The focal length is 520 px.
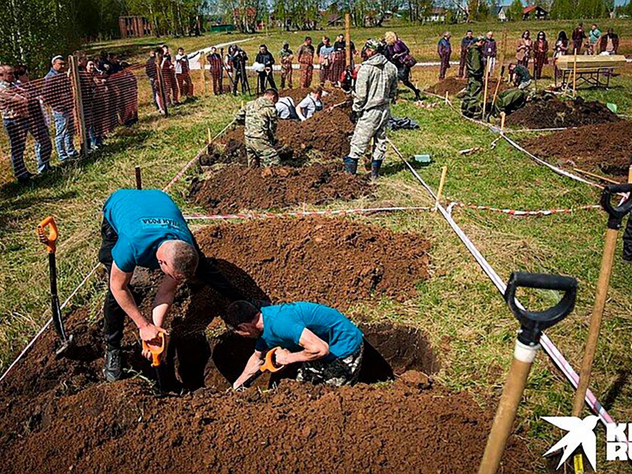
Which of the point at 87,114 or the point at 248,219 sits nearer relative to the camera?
the point at 248,219

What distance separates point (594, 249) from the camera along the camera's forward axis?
599 centimetres

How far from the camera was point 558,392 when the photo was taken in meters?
3.80

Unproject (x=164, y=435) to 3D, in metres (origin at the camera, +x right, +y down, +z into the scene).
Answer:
(-0.94, 1.23, 3.18)

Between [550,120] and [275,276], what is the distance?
9.89 meters

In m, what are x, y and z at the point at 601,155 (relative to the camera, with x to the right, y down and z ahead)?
(5.30, -1.51, 9.79)

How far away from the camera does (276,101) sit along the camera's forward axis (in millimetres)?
8539

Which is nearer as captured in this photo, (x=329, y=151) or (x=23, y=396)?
(x=23, y=396)

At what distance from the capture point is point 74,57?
972 centimetres

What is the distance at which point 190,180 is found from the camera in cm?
859

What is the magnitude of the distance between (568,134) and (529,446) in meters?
9.21

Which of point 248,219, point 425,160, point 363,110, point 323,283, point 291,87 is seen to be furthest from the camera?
point 291,87

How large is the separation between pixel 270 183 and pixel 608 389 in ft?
17.1

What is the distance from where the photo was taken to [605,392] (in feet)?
12.5

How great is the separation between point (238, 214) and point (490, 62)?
29.0ft

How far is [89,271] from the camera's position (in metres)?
5.53

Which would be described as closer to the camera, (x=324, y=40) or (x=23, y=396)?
(x=23, y=396)

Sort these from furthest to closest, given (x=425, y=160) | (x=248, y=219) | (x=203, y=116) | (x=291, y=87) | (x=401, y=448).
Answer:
(x=291, y=87), (x=203, y=116), (x=425, y=160), (x=248, y=219), (x=401, y=448)

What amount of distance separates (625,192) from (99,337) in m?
4.28

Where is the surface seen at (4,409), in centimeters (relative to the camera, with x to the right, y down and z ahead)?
(-220, 122, 360)

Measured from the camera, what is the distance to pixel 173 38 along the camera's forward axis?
56270 millimetres

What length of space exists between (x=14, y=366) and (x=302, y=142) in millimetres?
7441

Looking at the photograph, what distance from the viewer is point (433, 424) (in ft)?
11.0
